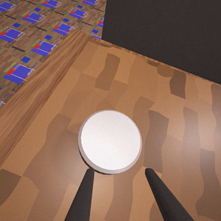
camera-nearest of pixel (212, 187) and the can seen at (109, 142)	The can seen at (109, 142)
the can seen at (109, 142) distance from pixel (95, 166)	33 millimetres
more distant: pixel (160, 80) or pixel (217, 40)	Pixel (217, 40)
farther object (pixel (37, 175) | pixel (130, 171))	Pixel (130, 171)
